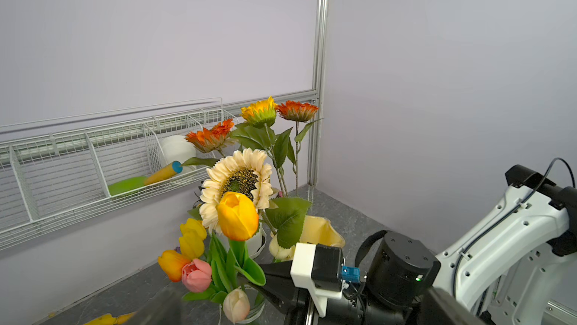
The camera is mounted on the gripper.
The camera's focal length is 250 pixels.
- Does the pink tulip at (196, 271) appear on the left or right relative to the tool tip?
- Hmm, left.
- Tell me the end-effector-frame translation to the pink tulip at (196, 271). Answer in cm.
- It's 13.3 centimeters left, 18.5 centimeters down and 17.0 centimeters forward.
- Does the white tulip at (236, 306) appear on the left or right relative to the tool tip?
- Hmm, left.
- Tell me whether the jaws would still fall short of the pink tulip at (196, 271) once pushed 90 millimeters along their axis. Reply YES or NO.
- YES
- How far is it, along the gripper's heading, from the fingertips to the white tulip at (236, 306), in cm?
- Something like 14.5 centimeters.
